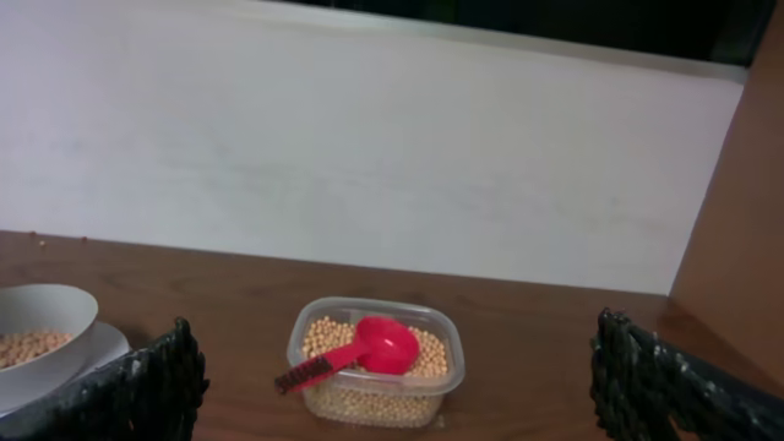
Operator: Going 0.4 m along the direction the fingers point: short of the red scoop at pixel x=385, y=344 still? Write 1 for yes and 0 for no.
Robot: 0
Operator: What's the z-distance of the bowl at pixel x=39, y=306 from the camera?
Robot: 0.351 m
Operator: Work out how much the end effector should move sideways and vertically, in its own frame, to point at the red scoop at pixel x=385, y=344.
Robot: 0.004 m left / 0.197 m down
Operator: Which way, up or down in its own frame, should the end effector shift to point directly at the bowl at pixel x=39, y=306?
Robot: down
